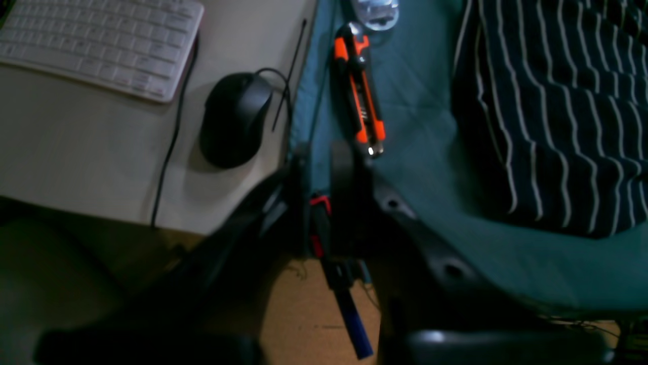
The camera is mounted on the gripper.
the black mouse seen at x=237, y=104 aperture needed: 5.7 cm
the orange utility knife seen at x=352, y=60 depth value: 30.0 cm
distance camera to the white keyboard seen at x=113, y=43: 30.6 cm
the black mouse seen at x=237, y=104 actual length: 10.2 cm
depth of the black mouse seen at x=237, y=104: 27.3 cm
